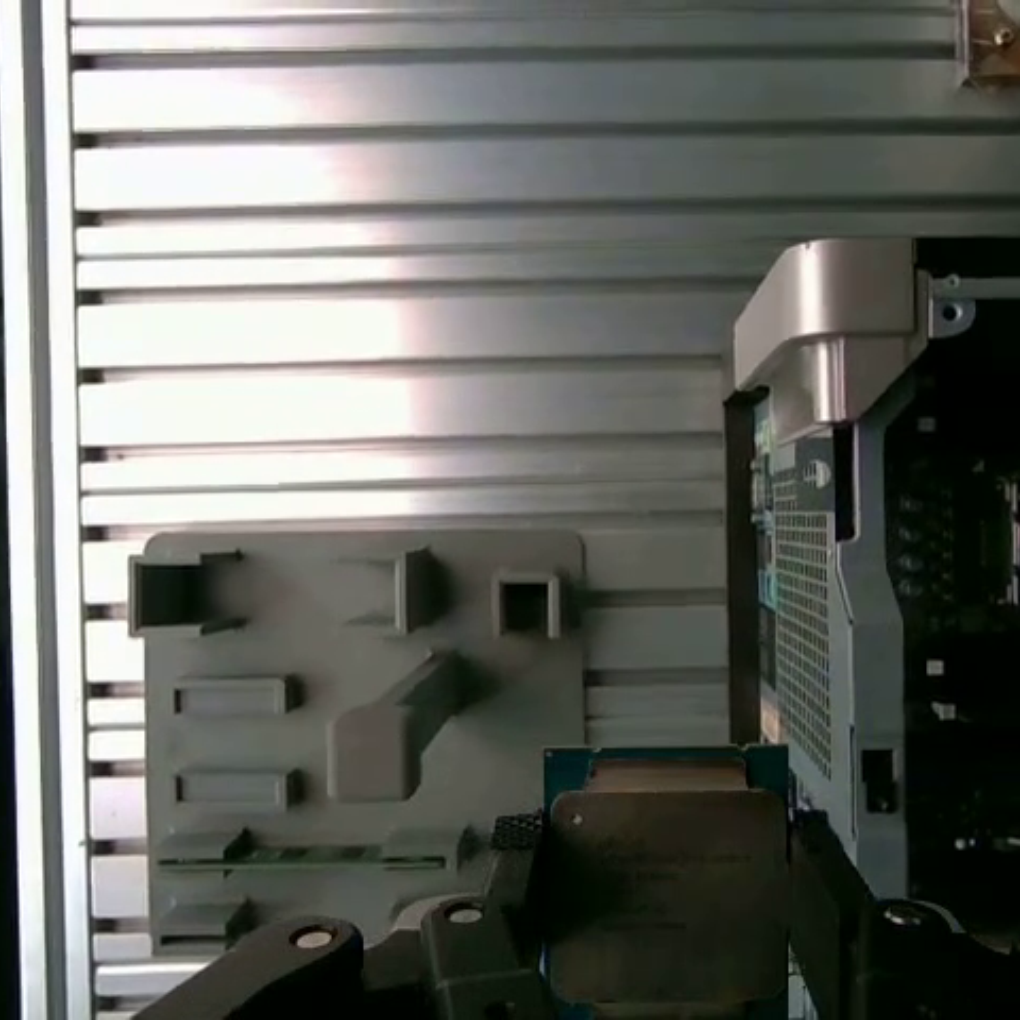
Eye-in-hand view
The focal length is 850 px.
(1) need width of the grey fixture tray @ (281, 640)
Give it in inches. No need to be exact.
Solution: 9 inches
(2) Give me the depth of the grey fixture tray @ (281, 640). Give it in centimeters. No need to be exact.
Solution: 42 centimeters
